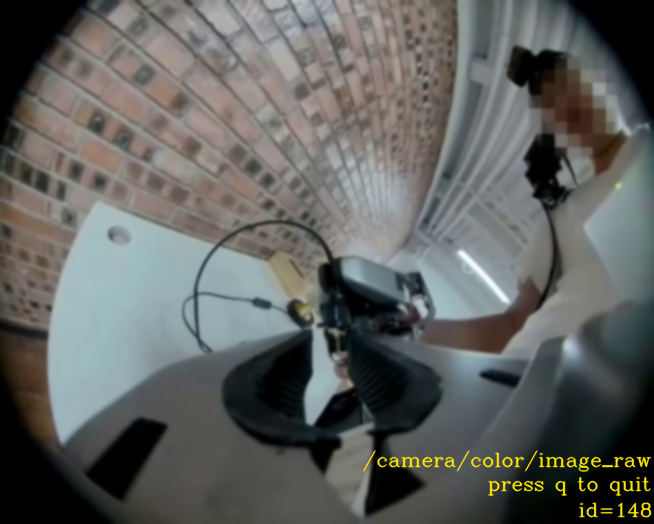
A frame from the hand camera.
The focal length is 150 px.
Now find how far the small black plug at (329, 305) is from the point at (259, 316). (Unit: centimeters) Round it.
Roughly 39 centimetres.
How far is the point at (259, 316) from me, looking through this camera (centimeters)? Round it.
Roughly 41 centimetres.
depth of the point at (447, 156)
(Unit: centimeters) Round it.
Roughly 122 centimetres.
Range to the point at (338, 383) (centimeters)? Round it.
Roughly 43 centimetres.
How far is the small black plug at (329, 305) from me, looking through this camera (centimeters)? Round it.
Roughly 10 centimetres.
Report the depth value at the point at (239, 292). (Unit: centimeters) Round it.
Roughly 42 centimetres.
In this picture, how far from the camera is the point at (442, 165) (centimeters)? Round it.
Roughly 133 centimetres.
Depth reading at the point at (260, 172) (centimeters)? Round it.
Roughly 41 centimetres.
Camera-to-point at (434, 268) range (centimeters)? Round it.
Roughly 305 centimetres.
